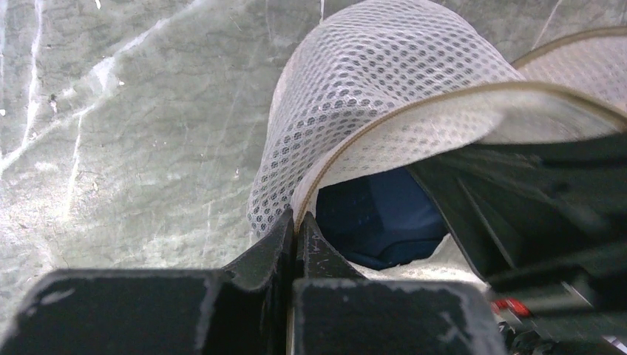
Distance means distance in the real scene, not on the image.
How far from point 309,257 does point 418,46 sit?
0.12 metres

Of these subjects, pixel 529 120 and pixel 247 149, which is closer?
pixel 529 120

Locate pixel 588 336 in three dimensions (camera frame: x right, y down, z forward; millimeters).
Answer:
(102, 58, 117)

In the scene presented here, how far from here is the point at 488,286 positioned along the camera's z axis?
0.15 m

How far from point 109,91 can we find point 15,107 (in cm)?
4.0

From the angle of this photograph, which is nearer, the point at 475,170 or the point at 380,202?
the point at 475,170

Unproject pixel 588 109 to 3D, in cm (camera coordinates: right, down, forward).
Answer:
(11.9, -3.0, 13.6)

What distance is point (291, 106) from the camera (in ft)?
0.50

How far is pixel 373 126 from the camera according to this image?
132 mm

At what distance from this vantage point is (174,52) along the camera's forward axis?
162 mm

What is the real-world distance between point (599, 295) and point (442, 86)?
100 millimetres

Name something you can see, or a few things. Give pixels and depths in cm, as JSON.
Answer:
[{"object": "navy bra", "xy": [377, 214], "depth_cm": 19.1}]

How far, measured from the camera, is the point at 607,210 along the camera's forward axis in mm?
106

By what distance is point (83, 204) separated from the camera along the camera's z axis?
0.17 meters

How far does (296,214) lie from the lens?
0.424ft

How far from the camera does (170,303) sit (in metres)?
0.03

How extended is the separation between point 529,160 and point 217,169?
15.9cm

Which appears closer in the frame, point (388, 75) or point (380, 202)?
point (388, 75)
